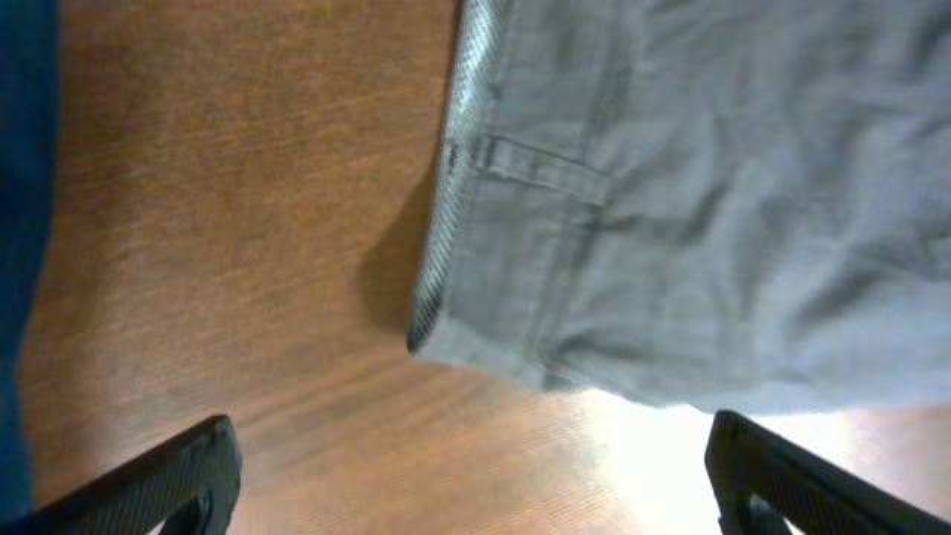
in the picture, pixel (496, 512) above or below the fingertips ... below
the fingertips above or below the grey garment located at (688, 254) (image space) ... below
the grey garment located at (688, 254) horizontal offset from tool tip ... 8.7 centimetres to the right
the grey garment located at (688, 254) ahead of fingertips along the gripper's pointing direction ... 10.9 centimetres
